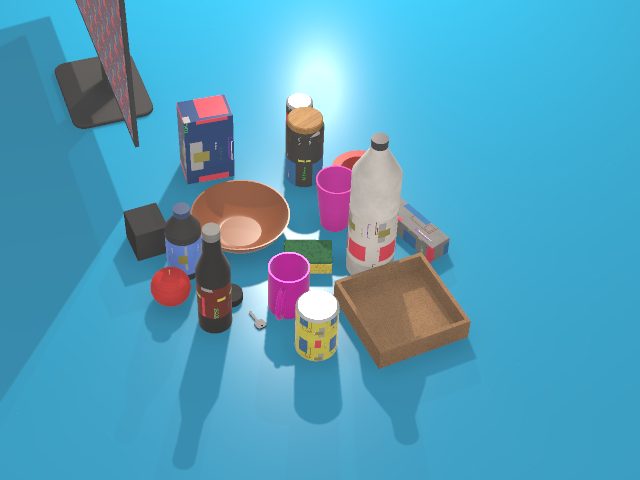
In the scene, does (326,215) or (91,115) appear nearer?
(326,215)

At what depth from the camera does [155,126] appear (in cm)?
253.2

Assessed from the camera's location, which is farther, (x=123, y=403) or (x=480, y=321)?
(x=480, y=321)

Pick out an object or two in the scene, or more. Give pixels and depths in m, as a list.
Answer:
- tray (401, 310): 2.199 m
- box (145, 231): 2.227 m

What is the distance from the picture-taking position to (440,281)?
2.19 metres

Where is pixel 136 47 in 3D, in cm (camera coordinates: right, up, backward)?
(-40.6, 42.6, -271.4)

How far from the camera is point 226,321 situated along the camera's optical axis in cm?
214.3

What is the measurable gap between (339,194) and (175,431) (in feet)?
1.77

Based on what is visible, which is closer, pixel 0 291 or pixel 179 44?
pixel 0 291

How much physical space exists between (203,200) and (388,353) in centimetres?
49.4

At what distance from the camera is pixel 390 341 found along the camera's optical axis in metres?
2.15

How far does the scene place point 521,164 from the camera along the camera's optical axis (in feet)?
8.15

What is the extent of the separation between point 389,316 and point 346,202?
9.28 inches

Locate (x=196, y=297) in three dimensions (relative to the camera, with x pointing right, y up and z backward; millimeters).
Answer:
(-222, -104, -2210)

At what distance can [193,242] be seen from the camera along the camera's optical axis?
2.18m

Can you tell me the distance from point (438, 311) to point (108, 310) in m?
0.59

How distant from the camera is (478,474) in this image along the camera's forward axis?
77.41 inches

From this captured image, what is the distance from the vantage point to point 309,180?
2399 millimetres
